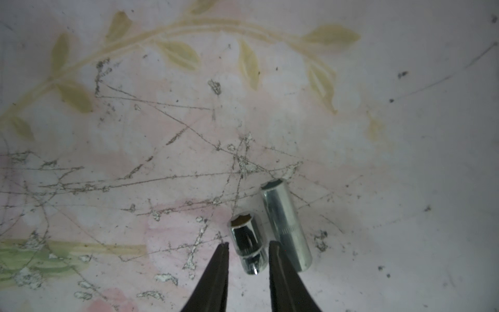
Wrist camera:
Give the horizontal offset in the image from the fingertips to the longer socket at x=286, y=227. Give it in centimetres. Right by 2.1 cm.
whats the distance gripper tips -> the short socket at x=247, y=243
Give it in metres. 0.005 m.
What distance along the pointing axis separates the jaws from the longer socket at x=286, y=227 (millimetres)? 7 mm.
